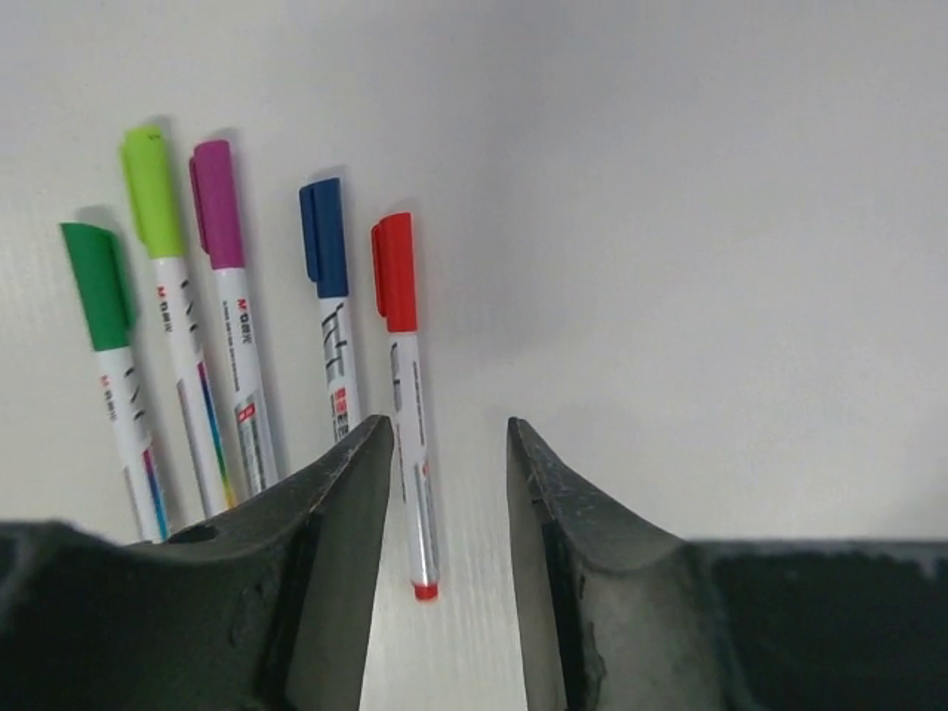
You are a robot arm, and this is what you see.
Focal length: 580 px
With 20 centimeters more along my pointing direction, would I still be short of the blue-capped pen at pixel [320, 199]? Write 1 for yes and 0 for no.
0

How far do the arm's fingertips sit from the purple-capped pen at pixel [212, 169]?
It's 12.6 centimeters.

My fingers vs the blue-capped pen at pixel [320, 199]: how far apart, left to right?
5.4 centimeters left or so.

